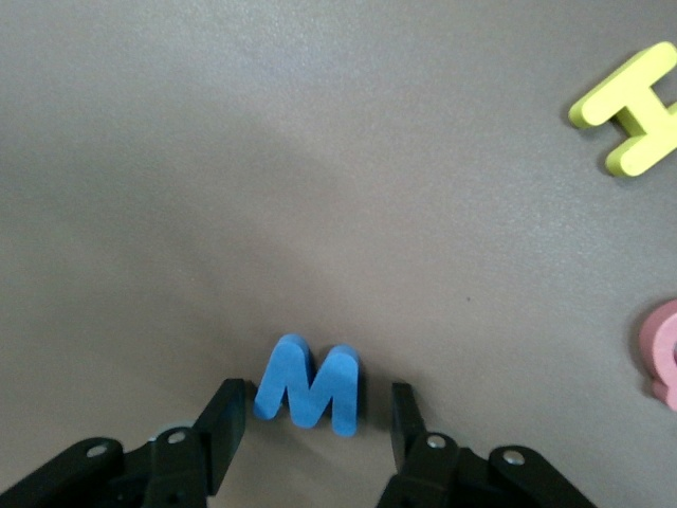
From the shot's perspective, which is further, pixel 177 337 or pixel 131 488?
pixel 177 337

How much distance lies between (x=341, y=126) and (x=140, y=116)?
7.0cm

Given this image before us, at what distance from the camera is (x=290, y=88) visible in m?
0.137

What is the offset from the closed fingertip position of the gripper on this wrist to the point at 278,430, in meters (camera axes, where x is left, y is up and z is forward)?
(0.014, -0.003, -0.009)

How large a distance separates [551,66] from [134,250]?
15.6cm

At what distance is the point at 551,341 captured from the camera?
144mm

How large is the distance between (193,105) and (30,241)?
0.080m

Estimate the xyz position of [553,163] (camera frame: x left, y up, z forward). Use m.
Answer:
(-0.070, 0.032, 0.135)

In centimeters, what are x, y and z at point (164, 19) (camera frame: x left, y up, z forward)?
(6.0, 8.0, 13.6)

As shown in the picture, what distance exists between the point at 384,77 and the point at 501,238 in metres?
0.067

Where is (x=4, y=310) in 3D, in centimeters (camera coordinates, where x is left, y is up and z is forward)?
(12.9, -2.0, 15.6)

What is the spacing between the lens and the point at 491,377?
147 mm

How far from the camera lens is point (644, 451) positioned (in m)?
0.147

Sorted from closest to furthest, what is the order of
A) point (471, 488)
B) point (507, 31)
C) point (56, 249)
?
point (471, 488), point (507, 31), point (56, 249)

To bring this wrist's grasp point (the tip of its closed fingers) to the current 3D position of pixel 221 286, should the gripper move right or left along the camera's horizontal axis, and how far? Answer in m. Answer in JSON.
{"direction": "left", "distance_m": 0.033}

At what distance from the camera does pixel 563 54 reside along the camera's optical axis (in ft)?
0.427

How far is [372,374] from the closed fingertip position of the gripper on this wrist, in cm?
3.3

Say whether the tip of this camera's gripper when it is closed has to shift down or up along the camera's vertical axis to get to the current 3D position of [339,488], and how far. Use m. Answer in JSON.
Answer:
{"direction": "down", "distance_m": 0.027}

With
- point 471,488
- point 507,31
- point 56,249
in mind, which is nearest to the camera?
point 471,488

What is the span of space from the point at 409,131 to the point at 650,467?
14.9 cm

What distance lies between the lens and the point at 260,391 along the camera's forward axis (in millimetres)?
145

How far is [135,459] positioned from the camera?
0.110m

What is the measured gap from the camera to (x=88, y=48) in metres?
0.139

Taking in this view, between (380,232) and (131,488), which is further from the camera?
(380,232)

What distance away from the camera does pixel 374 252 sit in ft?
0.470

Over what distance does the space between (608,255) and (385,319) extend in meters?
0.079

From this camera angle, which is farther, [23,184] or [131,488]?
[23,184]
